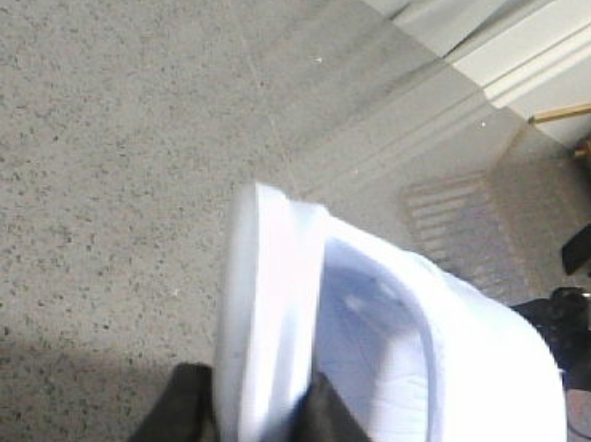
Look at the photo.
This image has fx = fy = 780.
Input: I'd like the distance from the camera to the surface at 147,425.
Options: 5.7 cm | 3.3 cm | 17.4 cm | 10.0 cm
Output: 10.0 cm
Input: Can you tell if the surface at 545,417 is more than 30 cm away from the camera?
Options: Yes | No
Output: No
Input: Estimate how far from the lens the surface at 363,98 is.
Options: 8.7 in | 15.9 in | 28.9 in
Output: 28.9 in
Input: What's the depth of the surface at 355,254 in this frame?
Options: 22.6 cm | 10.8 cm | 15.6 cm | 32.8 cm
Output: 15.6 cm
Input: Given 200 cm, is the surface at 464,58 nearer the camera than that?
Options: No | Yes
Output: Yes
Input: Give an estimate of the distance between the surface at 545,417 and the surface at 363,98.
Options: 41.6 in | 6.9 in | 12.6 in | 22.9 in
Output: 22.9 in
